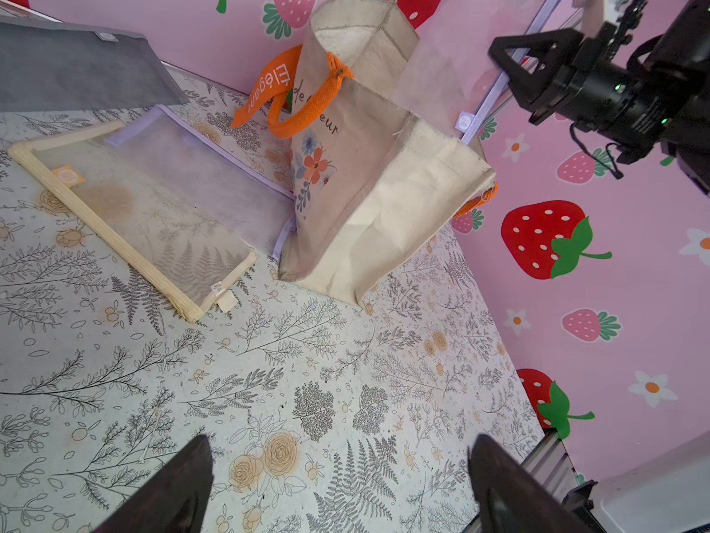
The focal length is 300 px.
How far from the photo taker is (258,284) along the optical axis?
383 mm

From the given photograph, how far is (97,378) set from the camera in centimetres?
24.9

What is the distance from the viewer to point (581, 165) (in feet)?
2.140

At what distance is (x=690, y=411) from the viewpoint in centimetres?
52.9

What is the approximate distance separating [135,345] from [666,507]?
595 mm

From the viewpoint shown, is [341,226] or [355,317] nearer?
[341,226]

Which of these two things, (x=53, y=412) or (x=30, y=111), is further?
(x=30, y=111)

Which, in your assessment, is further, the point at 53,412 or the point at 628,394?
the point at 628,394

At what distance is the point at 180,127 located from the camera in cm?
41.6

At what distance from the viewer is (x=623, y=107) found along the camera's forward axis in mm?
301

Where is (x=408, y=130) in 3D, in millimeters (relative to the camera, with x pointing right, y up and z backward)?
(49, 116, -281)

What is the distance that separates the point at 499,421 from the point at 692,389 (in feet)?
1.070

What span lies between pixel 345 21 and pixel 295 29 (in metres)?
0.199

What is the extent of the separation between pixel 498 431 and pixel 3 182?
741 mm

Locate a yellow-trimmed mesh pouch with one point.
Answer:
[138, 216]

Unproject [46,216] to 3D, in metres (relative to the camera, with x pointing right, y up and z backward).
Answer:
(-0.296, 0.044, -0.279)

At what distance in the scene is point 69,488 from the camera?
21.2 centimetres

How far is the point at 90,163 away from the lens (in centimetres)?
32.4
